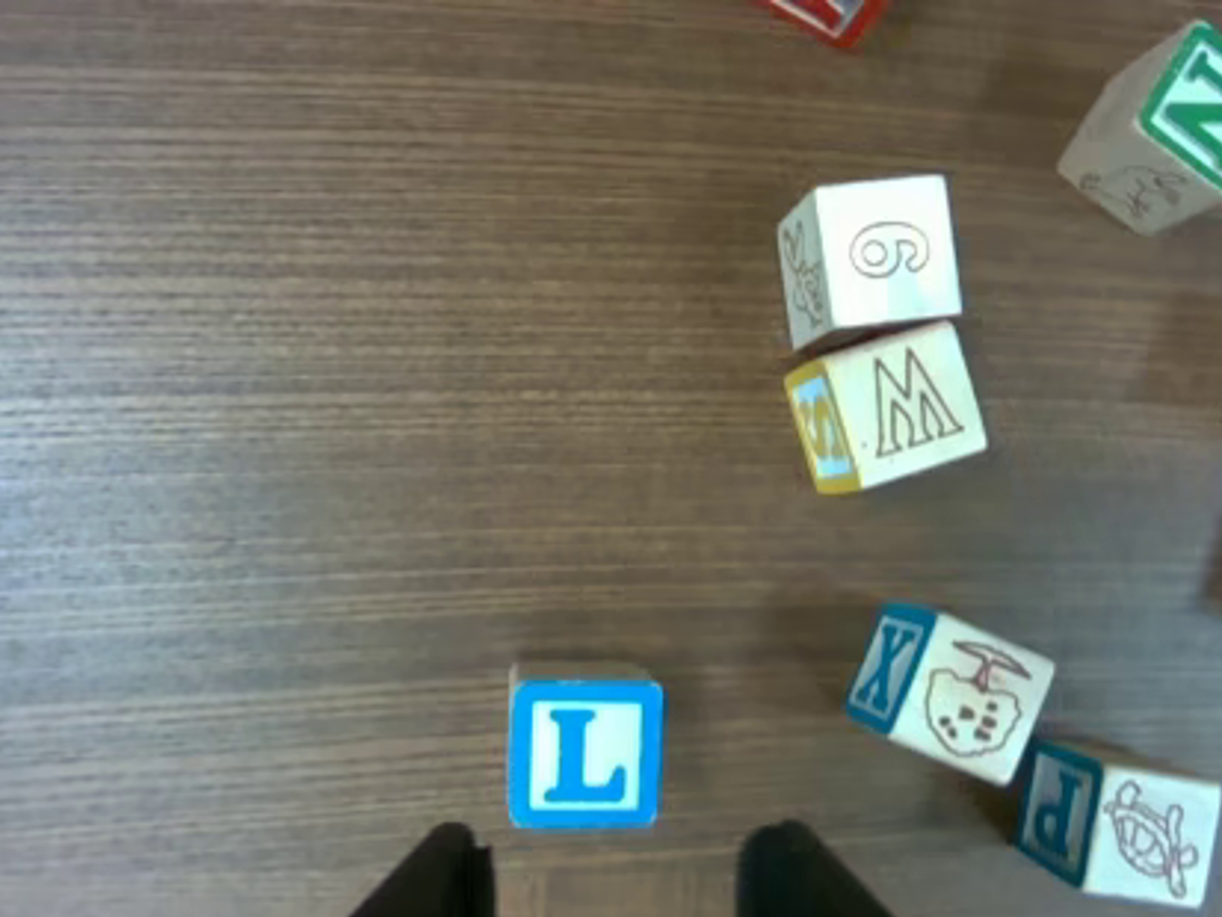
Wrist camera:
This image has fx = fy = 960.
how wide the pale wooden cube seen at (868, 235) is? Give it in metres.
0.039 metres
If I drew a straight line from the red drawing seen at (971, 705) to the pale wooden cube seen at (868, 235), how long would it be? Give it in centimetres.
10.4 centimetres
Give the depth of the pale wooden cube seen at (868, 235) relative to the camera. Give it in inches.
8.1 inches
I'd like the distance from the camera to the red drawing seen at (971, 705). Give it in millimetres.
208 millimetres
